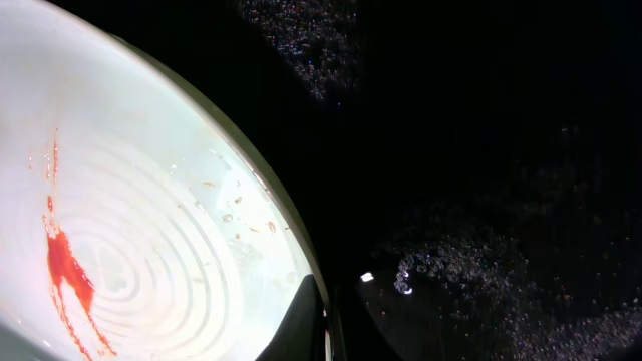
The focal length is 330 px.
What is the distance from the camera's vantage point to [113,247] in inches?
4.45

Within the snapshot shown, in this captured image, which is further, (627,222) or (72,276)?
(72,276)

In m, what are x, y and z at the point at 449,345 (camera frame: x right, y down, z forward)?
(0.041, 0.052, 0.101)

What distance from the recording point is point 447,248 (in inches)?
3.50

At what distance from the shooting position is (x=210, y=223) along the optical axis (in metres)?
0.10

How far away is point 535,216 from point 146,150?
0.11m

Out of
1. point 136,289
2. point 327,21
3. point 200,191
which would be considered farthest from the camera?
point 136,289

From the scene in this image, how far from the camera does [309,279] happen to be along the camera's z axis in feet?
0.28

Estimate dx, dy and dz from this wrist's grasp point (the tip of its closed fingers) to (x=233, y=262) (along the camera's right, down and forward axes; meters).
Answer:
(-0.026, -0.009, 0.007)

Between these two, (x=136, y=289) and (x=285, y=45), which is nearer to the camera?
(x=285, y=45)

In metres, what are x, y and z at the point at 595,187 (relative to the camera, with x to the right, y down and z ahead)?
(0.064, 0.002, 0.074)

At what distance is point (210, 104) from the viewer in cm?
8.4

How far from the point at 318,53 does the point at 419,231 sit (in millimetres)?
53

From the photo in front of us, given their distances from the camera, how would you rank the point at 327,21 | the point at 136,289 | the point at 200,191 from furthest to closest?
the point at 136,289, the point at 200,191, the point at 327,21

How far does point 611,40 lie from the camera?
6.3 centimetres

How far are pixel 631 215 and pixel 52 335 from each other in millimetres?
217

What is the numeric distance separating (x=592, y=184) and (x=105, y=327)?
173 millimetres

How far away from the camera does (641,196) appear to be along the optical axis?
7.3 cm

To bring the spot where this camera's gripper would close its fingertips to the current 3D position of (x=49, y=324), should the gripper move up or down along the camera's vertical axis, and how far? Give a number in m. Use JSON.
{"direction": "down", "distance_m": 0.030}

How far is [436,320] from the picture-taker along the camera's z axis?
0.10 metres

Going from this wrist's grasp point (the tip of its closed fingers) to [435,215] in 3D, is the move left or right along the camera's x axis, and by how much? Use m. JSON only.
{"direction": "right", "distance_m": 0.031}

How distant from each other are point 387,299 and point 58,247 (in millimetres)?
122

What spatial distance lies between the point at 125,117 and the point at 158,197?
0.03 m

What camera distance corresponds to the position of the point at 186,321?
0.12 meters

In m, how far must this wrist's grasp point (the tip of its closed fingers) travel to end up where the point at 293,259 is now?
0.01

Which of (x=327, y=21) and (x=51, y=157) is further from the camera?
(x=51, y=157)

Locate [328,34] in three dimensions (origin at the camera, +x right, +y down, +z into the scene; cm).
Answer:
(0.2, -3.3, 7.4)
